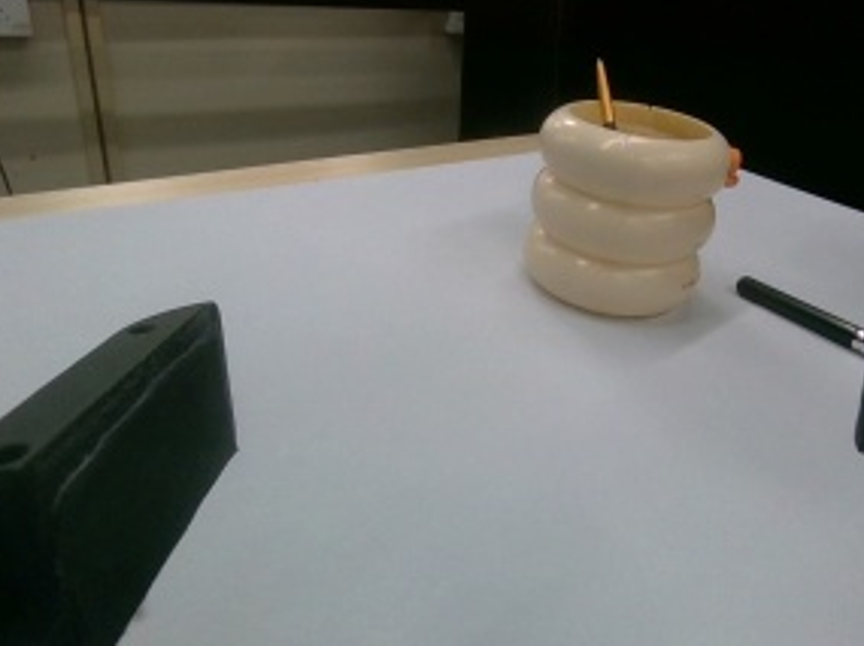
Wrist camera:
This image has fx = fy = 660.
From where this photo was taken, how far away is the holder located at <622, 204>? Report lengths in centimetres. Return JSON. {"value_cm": 33.2}
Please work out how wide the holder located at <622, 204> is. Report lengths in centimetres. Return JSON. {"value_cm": 9.7}
